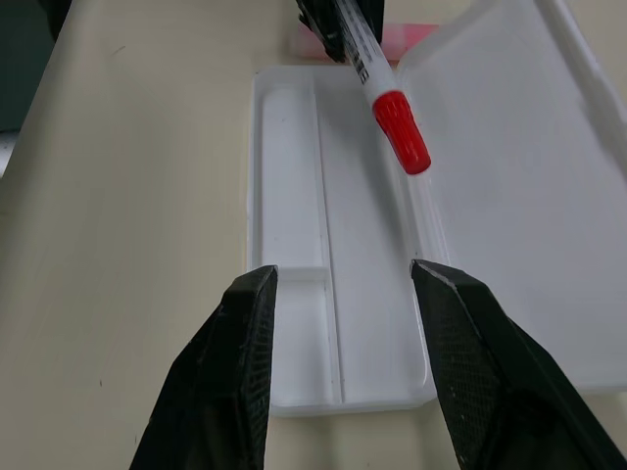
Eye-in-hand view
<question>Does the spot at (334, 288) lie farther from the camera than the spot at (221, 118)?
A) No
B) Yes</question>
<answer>A</answer>
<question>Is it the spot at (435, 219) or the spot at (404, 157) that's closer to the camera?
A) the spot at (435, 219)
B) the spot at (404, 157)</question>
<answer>B</answer>
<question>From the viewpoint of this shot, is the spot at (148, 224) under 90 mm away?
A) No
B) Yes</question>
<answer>A</answer>
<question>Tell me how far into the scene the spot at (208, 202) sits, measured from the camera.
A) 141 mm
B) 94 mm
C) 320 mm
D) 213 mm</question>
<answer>D</answer>
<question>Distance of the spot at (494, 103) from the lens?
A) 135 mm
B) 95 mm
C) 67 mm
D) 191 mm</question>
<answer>D</answer>
